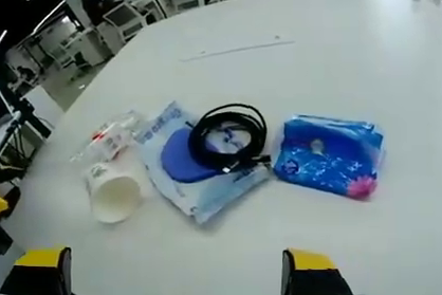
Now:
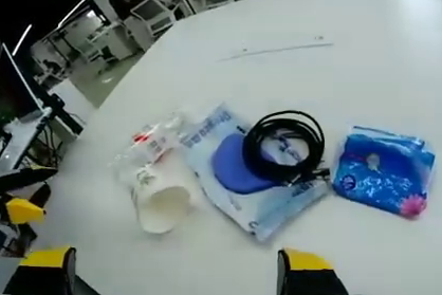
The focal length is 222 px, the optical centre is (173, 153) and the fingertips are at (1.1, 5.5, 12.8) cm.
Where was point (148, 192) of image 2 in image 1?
[98, 183]
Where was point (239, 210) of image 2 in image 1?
[183, 198]
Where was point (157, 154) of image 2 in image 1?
[113, 152]
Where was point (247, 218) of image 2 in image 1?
[190, 204]
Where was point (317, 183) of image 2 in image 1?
[258, 169]
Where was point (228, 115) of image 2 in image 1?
[179, 112]
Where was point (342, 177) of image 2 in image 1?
[283, 162]
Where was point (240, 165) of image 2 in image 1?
[186, 157]
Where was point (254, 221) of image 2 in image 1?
[195, 206]
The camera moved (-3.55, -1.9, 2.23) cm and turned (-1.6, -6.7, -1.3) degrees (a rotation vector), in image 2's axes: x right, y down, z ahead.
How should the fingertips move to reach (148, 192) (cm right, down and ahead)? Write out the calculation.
In image 1: (98, 183)
Lens distortion: too large to triangulate
Depth ≈ 26.5 cm
Right of the camera ≈ -3.1 cm
Down from the camera ≈ 4.8 cm
From the fingertips = (right, down, depth) − fingertips = (-3.1, 4.8, 26.5) − (1.1, 5.5, 12.8) = (-4.2, -0.7, 13.7) cm
Would the fingertips close on that exact spot? no
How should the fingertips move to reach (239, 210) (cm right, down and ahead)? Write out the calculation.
In image 1: (183, 198)
Lens distortion: too large to triangulate
Depth ≈ 24.5 cm
Right of the camera ≈ 7.6 cm
Down from the camera ≈ 6.7 cm
From the fingertips = (right, down, depth) − fingertips = (7.6, 6.7, 24.5) − (1.1, 5.5, 12.8) = (6.5, 1.2, 11.7) cm
Would the fingertips close on that exact spot? no
